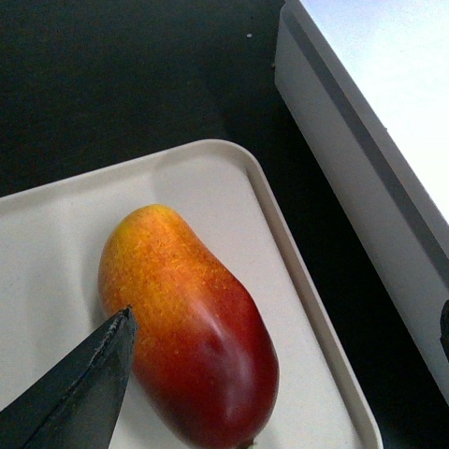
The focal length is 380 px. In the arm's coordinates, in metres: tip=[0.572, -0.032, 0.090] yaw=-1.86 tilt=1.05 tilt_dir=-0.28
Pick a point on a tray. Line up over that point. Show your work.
Tray: pixel (20, 282)
Going straight down, the gripper lands at: (278, 364)
Offset right in the image ≈ -0.143 m
Offset up in the image ≈ 0.054 m
Image right, in the arm's axes = (cos(yaw), sin(yaw)) = (cos(-1.86), sin(-1.86)) = (-0.285, -0.958)
Image up, in the arm's axes = (-sin(yaw), cos(yaw)) = (0.958, -0.285)
Move = offset right × image right + offset up × image up = -0.143 × (-0.285, -0.958) + 0.054 × (0.958, -0.285) = (0.092, 0.122) m
Target = tip + move = (0.572, -0.032) + (0.092, 0.122) = (0.664, 0.090) m
Distance to move = √(0.092² + 0.122²) = 0.153 m
Lined up before the move (within 0.02 m)? 0.153 ≥ 0.02, so no
